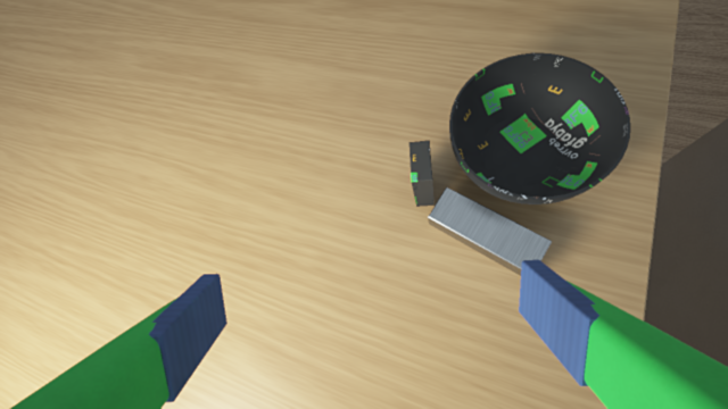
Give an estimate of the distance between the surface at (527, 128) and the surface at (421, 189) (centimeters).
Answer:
Approx. 15 cm.
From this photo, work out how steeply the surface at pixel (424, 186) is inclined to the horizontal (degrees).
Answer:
Approx. 90 degrees.
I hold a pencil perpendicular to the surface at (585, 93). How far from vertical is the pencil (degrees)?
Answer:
Approx. 69 degrees.
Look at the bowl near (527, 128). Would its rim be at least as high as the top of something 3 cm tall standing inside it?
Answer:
Yes.
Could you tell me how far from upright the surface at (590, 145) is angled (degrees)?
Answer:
Approx. 38 degrees.
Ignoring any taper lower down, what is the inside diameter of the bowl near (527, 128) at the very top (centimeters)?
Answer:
Approx. 14 cm.
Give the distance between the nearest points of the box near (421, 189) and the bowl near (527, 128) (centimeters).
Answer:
Approx. 2 cm.
